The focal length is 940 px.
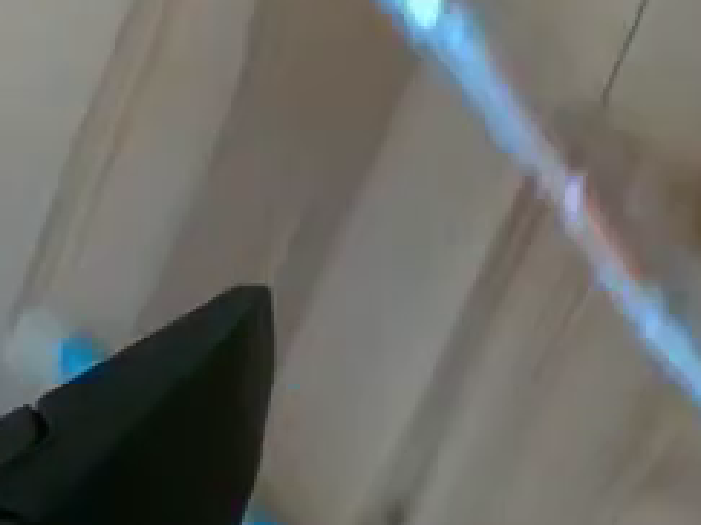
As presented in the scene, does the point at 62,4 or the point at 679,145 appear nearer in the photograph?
the point at 679,145

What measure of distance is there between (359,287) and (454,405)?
3.5 cm

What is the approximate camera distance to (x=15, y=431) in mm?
74

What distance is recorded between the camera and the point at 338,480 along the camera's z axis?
22.7 cm

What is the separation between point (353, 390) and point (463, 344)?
2.8 cm

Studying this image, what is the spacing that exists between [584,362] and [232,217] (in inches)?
3.41

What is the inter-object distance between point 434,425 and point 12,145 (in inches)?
4.68

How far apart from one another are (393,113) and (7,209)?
96mm

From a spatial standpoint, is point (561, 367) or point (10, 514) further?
point (561, 367)

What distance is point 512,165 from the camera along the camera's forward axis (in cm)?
20.4

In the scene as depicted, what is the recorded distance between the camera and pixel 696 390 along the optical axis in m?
0.20

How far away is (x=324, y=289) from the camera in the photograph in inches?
8.60

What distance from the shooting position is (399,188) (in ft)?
0.69

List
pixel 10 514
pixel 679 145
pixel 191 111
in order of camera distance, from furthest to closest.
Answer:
1. pixel 191 111
2. pixel 679 145
3. pixel 10 514

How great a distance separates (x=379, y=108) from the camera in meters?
0.21

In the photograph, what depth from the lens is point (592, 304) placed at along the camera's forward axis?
8.10 inches

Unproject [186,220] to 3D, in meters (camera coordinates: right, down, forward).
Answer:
(-0.038, -0.010, 0.222)

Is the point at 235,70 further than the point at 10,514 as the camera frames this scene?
Yes

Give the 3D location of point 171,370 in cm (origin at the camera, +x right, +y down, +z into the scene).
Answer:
(-1.5, 0.9, 8.3)

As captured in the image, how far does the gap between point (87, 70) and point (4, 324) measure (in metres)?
0.07

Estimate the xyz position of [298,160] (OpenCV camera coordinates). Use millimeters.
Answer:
(-11, -24, 214)

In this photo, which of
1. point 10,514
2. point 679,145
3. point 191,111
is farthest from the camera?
point 191,111

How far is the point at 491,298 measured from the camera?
0.21 m
